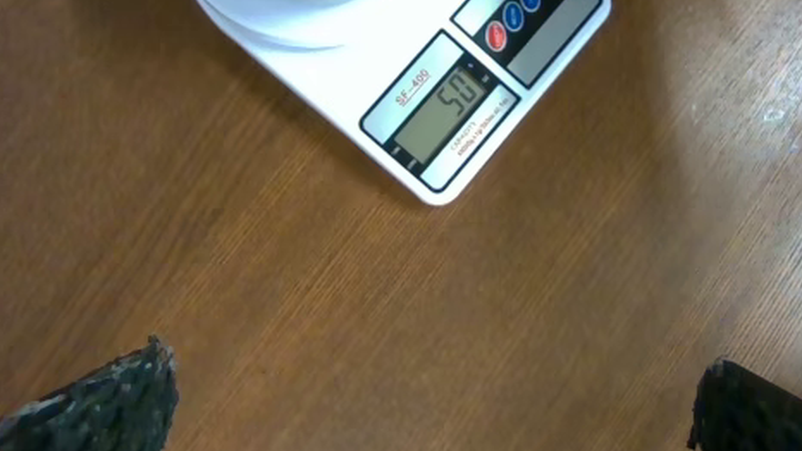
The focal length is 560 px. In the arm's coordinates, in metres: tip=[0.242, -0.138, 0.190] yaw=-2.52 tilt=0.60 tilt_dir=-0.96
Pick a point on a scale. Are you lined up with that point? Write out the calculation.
Scale: pixel (422, 64)
Spot straight below the gripper: (439, 308)
Error right in the image ≈ -0.011 m
Error up in the image ≈ 0.124 m
Image right, in the arm's axes = (cos(yaw), sin(yaw)) = (cos(-2.52), sin(-2.52)) = (-0.813, -0.582)
Image up, in the arm's axes = (-sin(yaw), cos(yaw)) = (0.582, -0.813)
Move = error right × image right + error up × image up = -0.011 × (-0.813, -0.582) + 0.124 × (0.582, -0.813) = (0.081, -0.094) m
New position = tip + move = (0.242, -0.138) + (0.081, -0.094) = (0.323, -0.232) m
Length of the move = √(0.081² + (-0.094)²) = 0.124 m
Lined up (within 0.02 m)? 0.124 ≥ 0.02, so no
